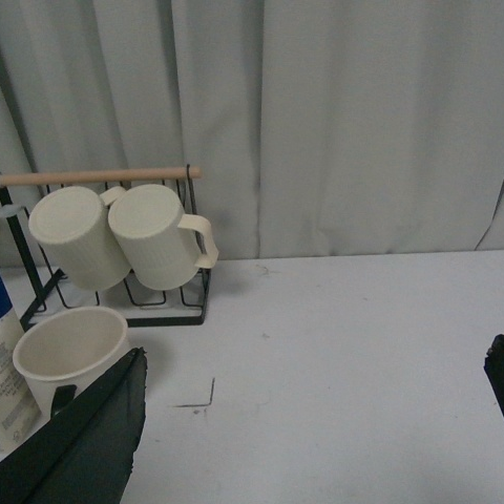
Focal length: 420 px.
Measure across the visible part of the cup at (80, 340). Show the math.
True size: about 9.3 cm
Opposite edges: (28, 382), (118, 312)
Size in pixels = sqrt((118 - 28)^2 + (382 - 312)^2) = 114 px
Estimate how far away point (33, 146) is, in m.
0.527
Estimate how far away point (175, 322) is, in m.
0.508
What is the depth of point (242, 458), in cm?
35.9
